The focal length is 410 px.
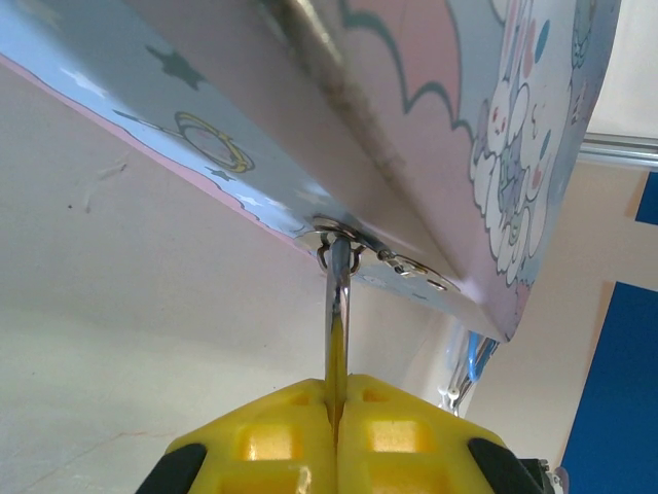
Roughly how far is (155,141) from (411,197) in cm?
5.4

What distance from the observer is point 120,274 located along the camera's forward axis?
0.319 feet

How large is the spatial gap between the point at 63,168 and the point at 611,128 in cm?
83.0

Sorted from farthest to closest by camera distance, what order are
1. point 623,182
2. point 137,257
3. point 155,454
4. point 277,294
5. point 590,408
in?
point 623,182, point 590,408, point 277,294, point 155,454, point 137,257

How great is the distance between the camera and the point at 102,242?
0.091 meters

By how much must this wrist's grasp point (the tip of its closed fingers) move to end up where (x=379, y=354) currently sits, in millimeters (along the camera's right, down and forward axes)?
(29, 31, 152)

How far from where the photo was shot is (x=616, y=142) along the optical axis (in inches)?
27.29

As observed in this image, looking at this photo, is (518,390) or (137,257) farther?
(518,390)

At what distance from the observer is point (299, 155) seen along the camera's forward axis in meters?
0.064

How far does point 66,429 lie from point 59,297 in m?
0.034

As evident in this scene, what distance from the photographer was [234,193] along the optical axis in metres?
0.099

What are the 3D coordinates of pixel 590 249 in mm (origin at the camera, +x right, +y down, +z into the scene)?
(429, 5, 659)

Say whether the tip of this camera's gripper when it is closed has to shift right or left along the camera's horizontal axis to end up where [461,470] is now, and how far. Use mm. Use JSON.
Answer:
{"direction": "right", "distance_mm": 17}

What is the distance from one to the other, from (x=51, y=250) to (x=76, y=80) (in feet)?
0.119

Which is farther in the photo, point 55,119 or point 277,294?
point 277,294

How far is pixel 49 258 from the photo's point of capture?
83 millimetres

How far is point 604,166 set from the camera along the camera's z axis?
0.711 metres

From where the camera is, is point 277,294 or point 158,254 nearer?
point 158,254

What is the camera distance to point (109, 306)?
3.81 inches

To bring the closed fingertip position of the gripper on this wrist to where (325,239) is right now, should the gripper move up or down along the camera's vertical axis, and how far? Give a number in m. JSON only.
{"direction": "up", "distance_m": 0.037}

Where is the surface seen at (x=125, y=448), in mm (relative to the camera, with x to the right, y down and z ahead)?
(-57, 56, 111)

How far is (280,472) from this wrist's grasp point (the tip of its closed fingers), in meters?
0.036

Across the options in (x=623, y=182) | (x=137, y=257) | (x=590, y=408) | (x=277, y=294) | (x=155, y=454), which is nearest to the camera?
(x=137, y=257)

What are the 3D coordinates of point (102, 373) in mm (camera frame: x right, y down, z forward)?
(-57, 31, 100)

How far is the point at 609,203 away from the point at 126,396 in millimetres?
789

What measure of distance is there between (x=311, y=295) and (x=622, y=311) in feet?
2.065

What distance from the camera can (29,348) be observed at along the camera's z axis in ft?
0.278
